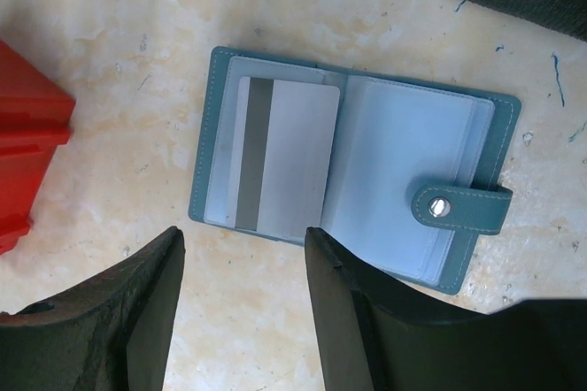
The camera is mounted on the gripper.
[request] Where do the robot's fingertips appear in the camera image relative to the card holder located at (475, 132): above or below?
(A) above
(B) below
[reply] (B) below
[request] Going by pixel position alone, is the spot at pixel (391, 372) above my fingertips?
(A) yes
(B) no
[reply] (B) no
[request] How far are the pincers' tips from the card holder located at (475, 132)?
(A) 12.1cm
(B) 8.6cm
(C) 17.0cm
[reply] (A) 12.1cm
